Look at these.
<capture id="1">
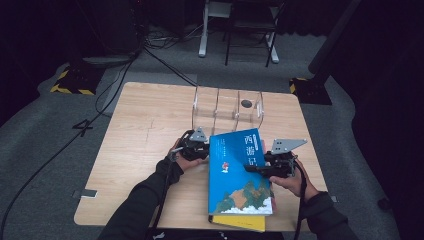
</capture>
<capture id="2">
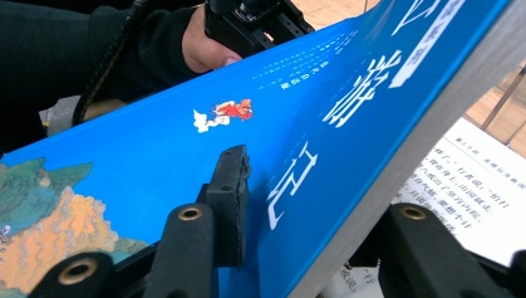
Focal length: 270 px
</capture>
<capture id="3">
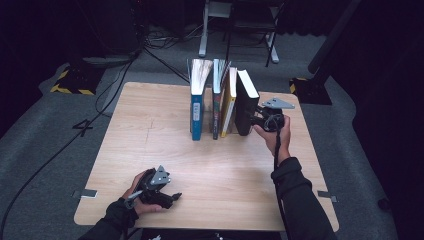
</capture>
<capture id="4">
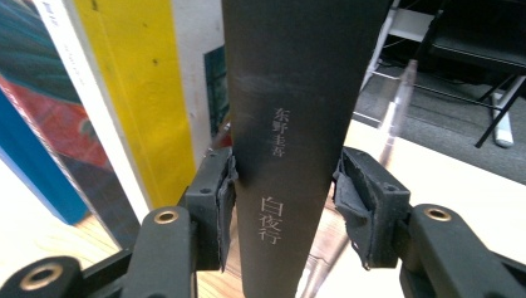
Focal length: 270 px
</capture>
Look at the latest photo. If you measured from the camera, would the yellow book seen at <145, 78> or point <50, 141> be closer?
The yellow book seen at <145, 78>.
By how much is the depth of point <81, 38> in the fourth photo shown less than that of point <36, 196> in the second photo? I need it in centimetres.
4.1 cm.
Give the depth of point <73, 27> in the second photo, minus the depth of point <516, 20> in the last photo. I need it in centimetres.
-99.2 cm.
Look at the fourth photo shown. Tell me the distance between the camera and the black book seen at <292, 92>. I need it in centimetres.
7.4 cm.
